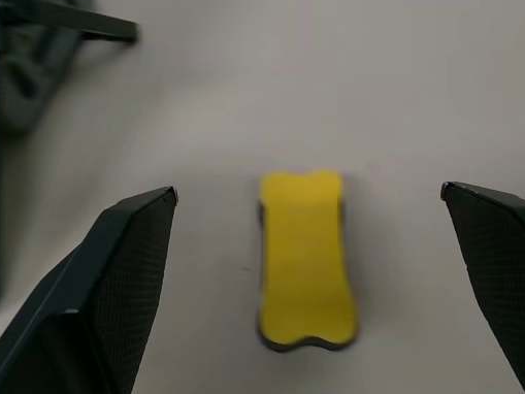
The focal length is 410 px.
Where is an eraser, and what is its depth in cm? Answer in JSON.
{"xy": [305, 257], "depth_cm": 15.2}
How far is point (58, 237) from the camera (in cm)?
16.4
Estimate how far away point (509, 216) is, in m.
0.075
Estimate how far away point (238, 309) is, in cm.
15.3
